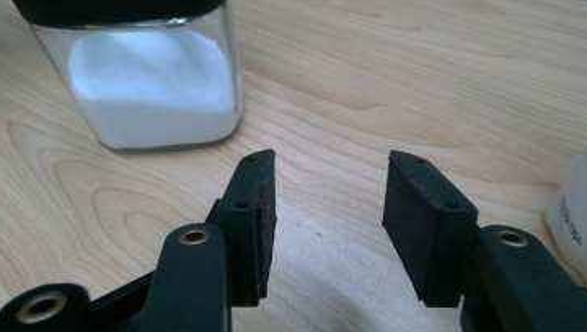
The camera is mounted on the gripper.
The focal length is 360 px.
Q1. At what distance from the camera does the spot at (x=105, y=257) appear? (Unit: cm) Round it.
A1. 14 cm.

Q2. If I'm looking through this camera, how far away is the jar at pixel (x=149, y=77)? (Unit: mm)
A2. 145 mm.

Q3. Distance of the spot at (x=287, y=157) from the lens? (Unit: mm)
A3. 170 mm.

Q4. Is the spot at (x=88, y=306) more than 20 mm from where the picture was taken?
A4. Yes.

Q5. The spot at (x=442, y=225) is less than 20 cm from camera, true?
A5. Yes.

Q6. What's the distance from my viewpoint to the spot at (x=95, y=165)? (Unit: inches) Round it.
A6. 7 in.

